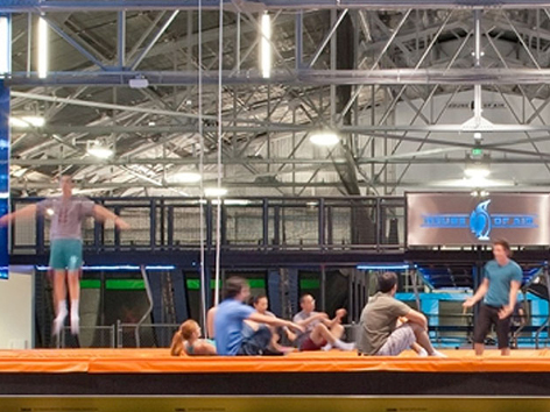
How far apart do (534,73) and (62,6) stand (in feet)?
31.7

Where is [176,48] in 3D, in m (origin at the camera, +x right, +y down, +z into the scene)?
(-2.54, -4.11, 36.53)

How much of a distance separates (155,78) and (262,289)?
943cm

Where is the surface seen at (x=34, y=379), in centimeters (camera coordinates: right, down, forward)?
(-193, 141, 1158)

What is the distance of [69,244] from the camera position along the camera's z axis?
17.6 m

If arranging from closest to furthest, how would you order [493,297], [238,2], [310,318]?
[493,297]
[310,318]
[238,2]

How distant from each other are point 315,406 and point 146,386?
1.53 metres

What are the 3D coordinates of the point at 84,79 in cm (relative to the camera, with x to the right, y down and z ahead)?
(-380, -255, 2846)

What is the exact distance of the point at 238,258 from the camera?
3057 cm

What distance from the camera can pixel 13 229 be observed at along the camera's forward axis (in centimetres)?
3239

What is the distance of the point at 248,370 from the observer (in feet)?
37.0

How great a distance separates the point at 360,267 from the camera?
104 ft

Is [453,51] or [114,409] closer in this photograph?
[114,409]

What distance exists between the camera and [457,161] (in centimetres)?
4250

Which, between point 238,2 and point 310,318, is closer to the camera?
point 310,318

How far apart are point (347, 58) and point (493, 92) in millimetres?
10750

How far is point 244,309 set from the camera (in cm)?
1422

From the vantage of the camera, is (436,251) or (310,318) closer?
(310,318)

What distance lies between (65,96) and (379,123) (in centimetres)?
1153

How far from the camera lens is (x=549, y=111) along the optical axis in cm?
4857

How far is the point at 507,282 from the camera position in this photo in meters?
14.5

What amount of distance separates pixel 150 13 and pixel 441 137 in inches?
551

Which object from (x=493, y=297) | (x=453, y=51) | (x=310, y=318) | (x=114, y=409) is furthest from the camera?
(x=453, y=51)
